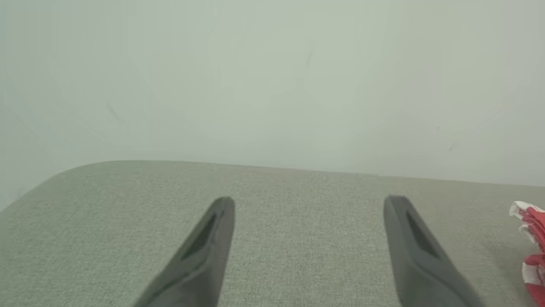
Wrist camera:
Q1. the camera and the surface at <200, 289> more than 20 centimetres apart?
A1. No

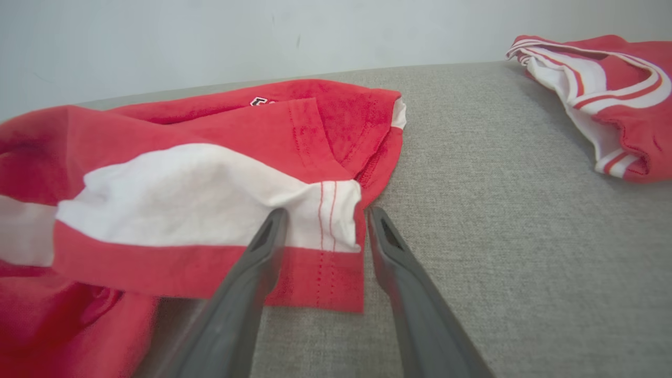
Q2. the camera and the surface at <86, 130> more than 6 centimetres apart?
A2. Yes

